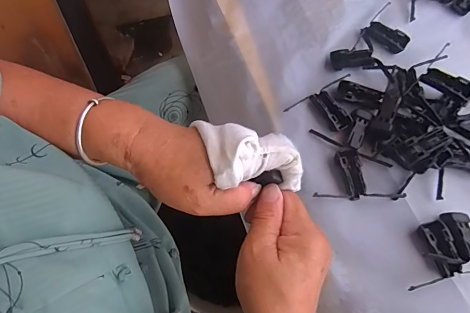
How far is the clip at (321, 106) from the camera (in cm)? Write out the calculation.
Endpoints: (283, 112), (349, 74)
Real span ≈ 7.9 cm
Apparent span = sqrt((349 - 283)^2 + (112 - 74)^2) = 76 px
Focal length ≈ 350 px
Depth = focal length * real span / apparent span = 350 * 7.9 / 76 = 36.4 cm
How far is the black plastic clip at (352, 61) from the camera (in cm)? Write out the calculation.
Endpoints: (329, 63), (375, 59)
Real span ≈ 5.1 cm
Apparent span = sqrt((375 - 329)^2 + (63 - 59)^2) = 46 px
Depth = focal length * real span / apparent span = 350 * 5.1 / 46 = 38.8 cm
